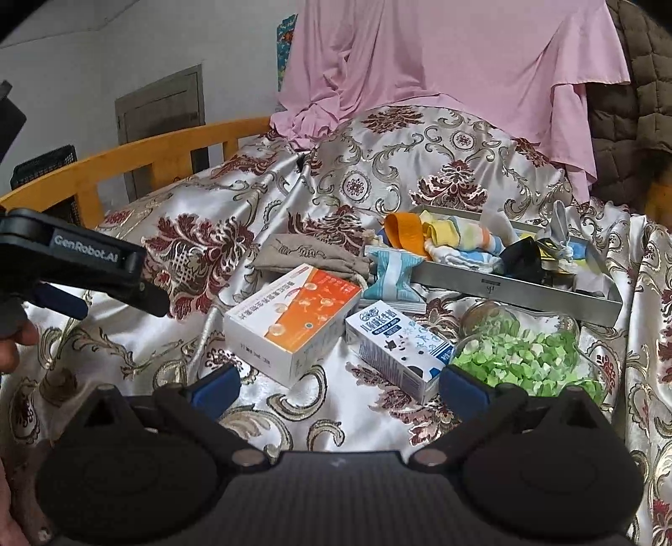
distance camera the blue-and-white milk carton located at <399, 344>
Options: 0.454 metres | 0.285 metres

0.285 metres

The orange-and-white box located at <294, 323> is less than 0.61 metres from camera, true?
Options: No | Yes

Yes

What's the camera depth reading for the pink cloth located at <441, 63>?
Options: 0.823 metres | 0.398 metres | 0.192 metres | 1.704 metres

0.823 metres

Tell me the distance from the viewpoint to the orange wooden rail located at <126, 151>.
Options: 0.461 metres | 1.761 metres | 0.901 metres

0.461 metres

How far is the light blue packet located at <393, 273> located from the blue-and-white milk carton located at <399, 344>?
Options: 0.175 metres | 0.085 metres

0.085 metres

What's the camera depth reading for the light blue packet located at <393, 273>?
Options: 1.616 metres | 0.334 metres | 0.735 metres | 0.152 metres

0.334 metres

